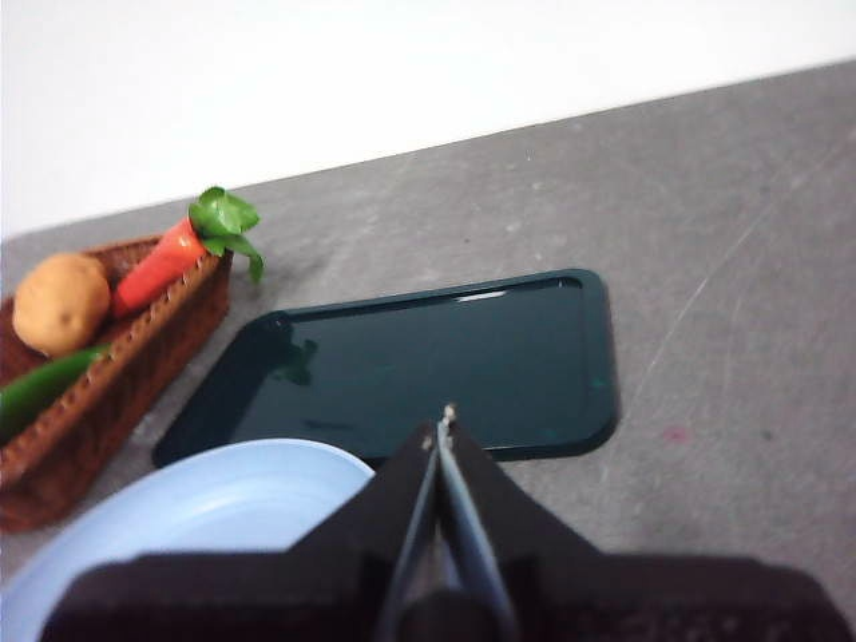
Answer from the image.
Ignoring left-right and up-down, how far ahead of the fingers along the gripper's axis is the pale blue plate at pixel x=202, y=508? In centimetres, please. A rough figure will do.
15 cm from the fingertips.

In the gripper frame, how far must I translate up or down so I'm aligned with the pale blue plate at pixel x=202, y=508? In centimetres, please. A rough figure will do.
13 cm down relative to the gripper axis.

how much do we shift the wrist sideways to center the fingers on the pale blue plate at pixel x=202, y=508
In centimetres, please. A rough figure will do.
That's 12 cm left.

